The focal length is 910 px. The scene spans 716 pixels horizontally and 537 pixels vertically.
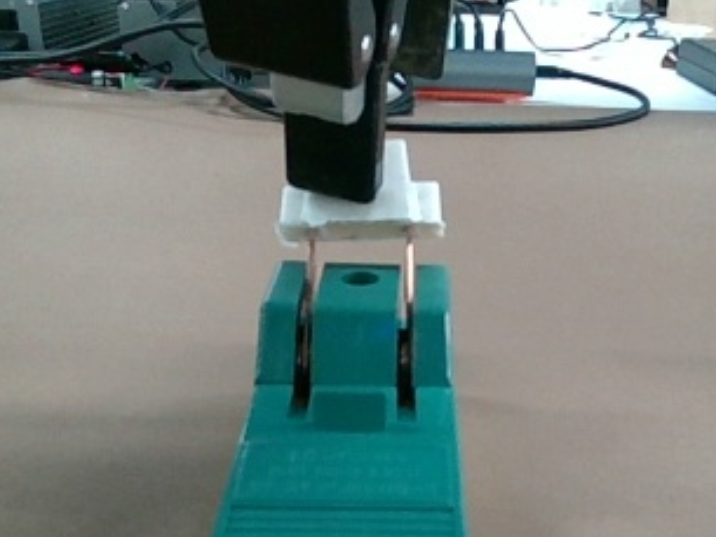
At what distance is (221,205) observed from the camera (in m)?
0.41

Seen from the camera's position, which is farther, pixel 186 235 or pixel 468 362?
pixel 186 235

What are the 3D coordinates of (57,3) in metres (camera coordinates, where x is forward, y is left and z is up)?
(0.710, 0.221, 0.195)

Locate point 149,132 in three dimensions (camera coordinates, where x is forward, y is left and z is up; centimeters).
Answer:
(53.8, 11.8, 7.7)

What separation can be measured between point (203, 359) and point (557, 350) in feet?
0.36

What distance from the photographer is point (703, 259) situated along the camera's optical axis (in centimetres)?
35.6

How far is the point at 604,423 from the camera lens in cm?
23.8

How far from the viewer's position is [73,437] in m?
0.24

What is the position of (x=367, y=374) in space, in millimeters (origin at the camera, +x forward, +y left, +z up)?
(190, -2, -22)

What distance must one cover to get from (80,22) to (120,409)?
55.7 centimetres

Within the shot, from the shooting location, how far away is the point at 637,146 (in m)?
0.52

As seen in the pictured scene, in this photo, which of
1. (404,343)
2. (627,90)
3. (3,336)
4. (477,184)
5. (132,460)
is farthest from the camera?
(627,90)

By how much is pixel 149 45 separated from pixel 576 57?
404 mm

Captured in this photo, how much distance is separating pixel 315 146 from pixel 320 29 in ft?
0.13

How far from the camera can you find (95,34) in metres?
0.75

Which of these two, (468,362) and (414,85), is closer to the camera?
(468,362)

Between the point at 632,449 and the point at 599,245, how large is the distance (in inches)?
6.17

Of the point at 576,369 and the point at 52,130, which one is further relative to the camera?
the point at 52,130

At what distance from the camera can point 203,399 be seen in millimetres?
254

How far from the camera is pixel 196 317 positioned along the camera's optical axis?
0.30 metres

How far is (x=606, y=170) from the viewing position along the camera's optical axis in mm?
474

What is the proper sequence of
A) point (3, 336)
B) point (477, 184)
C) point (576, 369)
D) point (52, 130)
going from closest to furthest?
point (576, 369) → point (3, 336) → point (477, 184) → point (52, 130)

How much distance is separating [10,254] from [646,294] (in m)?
0.24
